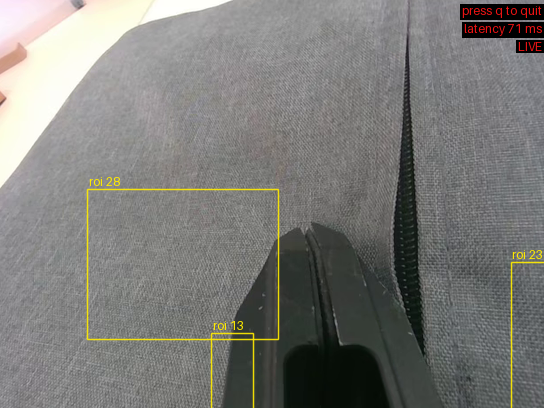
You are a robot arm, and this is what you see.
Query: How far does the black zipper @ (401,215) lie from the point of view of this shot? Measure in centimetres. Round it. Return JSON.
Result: {"result_cm": 8}
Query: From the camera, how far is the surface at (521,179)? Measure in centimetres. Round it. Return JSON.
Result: {"result_cm": 8}
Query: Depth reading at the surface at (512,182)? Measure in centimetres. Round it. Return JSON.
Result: {"result_cm": 8}
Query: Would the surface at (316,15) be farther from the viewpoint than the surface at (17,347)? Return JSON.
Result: {"result": true}
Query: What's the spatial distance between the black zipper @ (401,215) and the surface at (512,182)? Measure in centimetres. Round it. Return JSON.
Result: {"result_cm": 3}
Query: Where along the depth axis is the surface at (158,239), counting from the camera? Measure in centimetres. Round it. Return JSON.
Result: {"result_cm": 11}
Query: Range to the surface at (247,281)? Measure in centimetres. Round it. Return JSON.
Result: {"result_cm": 9}
